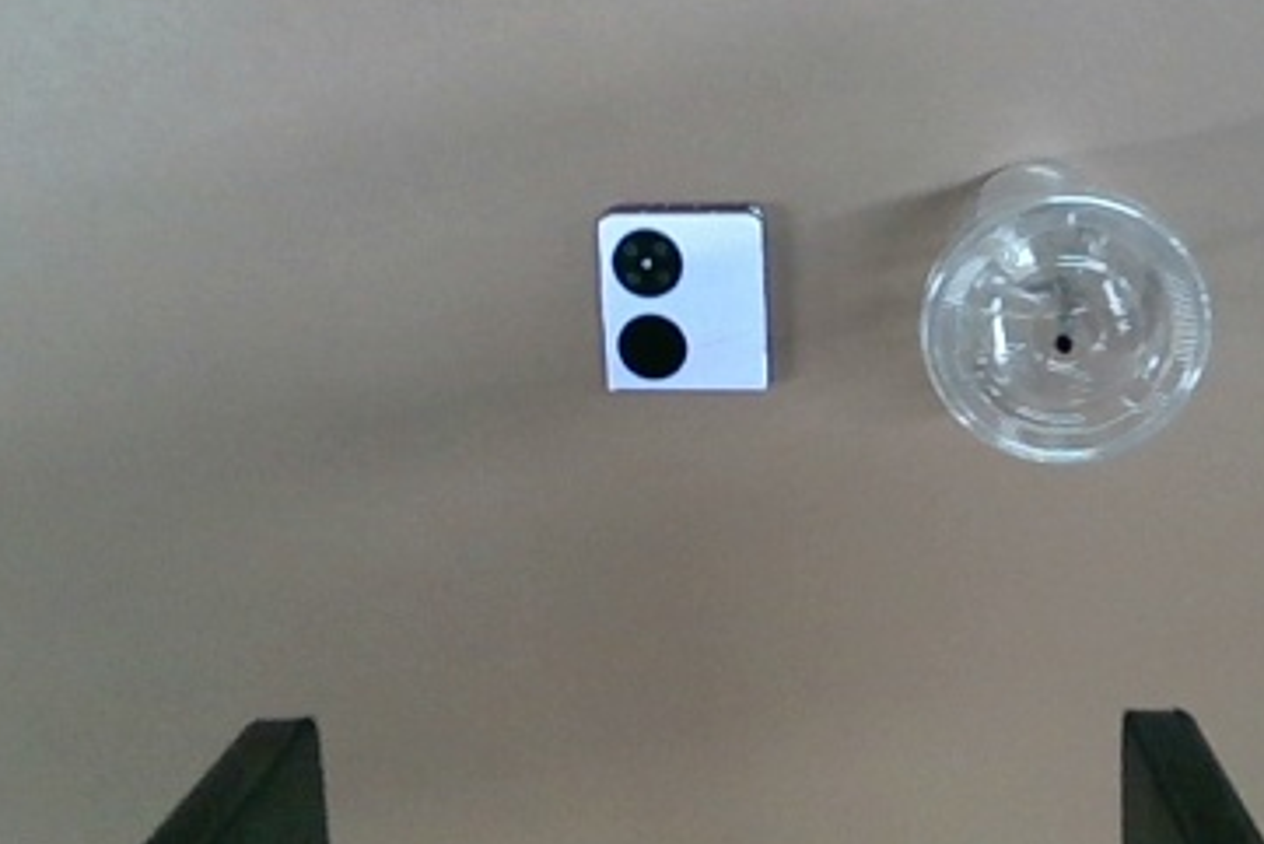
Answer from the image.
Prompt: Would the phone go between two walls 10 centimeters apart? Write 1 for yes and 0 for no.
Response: 1

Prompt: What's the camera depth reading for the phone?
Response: The phone sits about 61.0 centimeters away.

